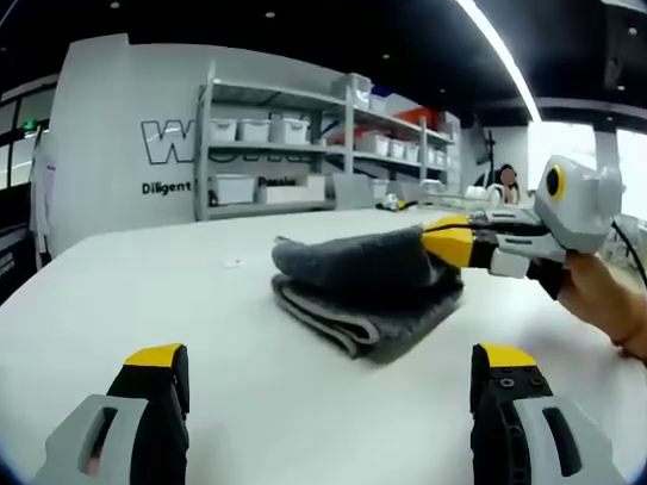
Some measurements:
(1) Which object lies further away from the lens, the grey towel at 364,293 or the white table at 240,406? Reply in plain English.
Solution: Of the two, the grey towel at 364,293 and the white table at 240,406, the farther is the grey towel.
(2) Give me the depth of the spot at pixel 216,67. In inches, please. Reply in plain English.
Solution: From the lens, the spot at pixel 216,67 is about 84.1 in away.
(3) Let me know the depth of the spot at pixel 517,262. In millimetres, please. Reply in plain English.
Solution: Looking through the camera, the spot at pixel 517,262 is about 152 mm away.
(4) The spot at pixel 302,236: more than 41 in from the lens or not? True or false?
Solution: False.
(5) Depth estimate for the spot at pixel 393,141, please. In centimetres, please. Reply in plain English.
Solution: The spot at pixel 393,141 sits 308.7 cm from the camera.
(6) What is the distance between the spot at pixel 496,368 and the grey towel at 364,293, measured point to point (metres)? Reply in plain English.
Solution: The spot at pixel 496,368 and the grey towel at 364,293 are 0.180 m apart.
